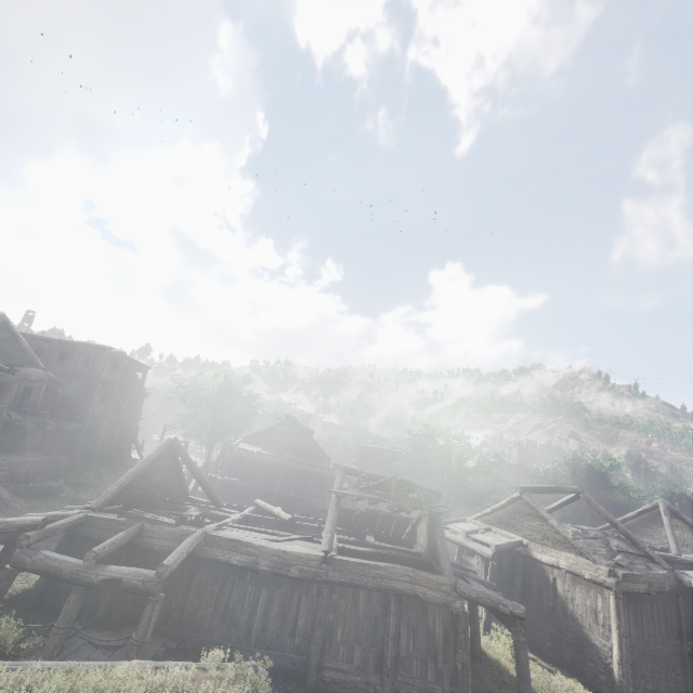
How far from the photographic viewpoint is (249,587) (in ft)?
39.6

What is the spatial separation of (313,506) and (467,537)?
499 inches

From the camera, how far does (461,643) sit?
11422mm

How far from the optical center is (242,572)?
12.2 metres

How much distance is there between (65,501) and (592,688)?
28611 mm

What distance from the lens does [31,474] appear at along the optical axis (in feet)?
69.9

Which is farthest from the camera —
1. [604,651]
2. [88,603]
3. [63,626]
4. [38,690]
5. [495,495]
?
[495,495]

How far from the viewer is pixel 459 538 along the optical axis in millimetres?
20984

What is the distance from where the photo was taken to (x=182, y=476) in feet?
66.4

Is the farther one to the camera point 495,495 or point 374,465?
point 495,495

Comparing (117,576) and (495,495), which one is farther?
(495,495)

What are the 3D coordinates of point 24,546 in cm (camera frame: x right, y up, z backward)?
(-974, -604, -1048)

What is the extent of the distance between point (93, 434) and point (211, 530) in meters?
26.4

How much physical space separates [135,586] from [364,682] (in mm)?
7760

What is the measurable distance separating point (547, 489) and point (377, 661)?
1462 centimetres

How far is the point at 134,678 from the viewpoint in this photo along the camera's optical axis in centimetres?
548

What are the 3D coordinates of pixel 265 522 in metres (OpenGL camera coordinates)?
(-4.33, -9.44, -18.59)

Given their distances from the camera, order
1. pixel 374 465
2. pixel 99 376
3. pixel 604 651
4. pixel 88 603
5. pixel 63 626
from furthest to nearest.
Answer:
pixel 374 465 > pixel 99 376 > pixel 604 651 > pixel 88 603 > pixel 63 626

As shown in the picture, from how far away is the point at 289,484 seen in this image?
2903cm

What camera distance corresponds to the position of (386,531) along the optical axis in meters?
20.6

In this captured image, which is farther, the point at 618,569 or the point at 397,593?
the point at 618,569

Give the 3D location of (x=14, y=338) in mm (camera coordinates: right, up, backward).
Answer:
(-24005, 587, -25062)

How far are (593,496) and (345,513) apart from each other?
3056 centimetres
